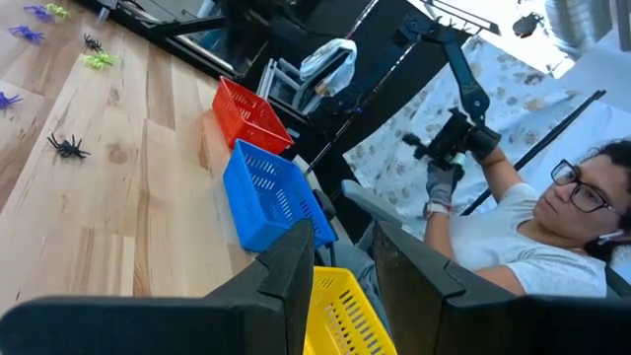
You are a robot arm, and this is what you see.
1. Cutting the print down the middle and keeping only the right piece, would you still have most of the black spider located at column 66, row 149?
no
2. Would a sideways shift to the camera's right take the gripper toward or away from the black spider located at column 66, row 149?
away from
